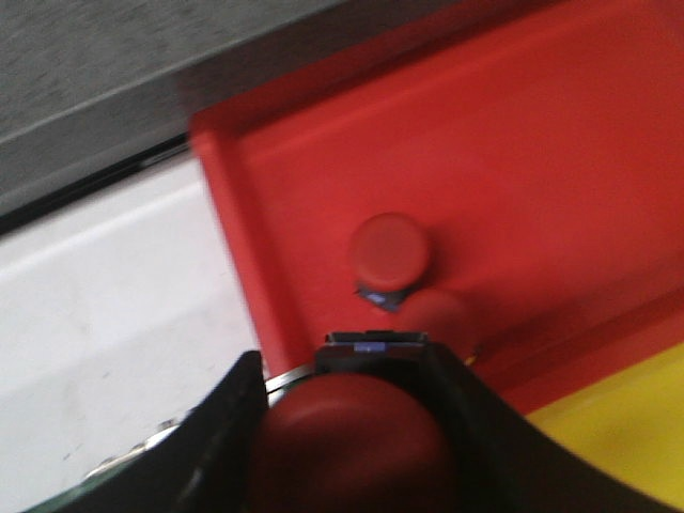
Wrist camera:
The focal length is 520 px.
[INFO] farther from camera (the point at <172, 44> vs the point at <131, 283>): The point at <131, 283>
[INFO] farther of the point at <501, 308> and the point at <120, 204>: The point at <120, 204>
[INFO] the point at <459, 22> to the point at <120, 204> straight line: 25.4 cm
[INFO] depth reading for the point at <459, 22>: 34.2 cm
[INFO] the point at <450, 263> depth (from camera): 31.9 cm
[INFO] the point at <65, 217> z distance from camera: 36.1 cm
